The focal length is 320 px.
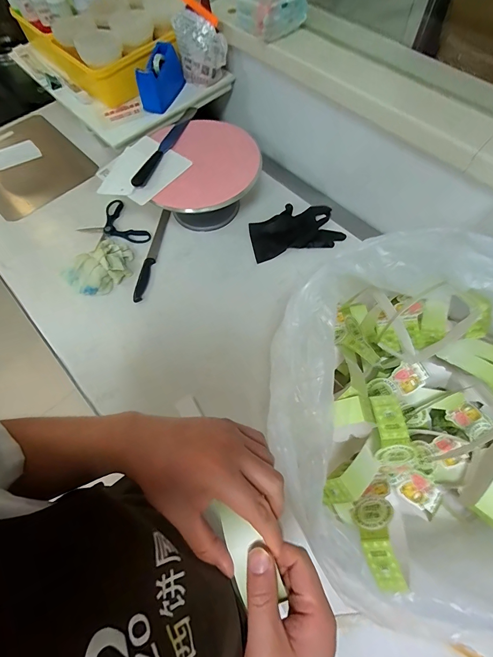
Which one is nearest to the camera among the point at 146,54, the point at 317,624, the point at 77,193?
the point at 317,624

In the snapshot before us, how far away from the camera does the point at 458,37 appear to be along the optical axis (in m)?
0.663

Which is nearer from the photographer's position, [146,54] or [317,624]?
[317,624]

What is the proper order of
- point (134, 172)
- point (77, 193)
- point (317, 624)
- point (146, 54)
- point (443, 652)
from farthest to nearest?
point (77, 193), point (146, 54), point (134, 172), point (443, 652), point (317, 624)

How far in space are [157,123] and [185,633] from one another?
93.1 centimetres

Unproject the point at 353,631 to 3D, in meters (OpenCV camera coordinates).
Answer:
(0.165, 0.465, 0.496)

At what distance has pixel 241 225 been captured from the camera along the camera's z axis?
0.821m

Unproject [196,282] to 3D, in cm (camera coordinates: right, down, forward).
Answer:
(-12.0, -11.0, 77.6)

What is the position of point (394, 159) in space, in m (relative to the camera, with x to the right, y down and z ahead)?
(0.367, -0.419, 0.803)

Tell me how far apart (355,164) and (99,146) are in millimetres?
762

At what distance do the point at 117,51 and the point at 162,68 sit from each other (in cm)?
15.0

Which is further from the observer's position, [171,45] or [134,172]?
[171,45]

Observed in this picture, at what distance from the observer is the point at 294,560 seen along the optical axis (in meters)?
0.265

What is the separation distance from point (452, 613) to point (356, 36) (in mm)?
1004

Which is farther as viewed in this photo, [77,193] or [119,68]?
[77,193]

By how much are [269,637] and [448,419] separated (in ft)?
1.565

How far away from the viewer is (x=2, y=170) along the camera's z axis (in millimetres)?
990

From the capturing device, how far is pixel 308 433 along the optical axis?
41.9 cm

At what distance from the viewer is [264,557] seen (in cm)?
25.4

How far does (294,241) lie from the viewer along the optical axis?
2.651ft

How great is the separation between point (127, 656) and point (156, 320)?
1.940 feet

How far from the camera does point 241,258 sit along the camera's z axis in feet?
2.597

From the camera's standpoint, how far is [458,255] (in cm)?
47.7
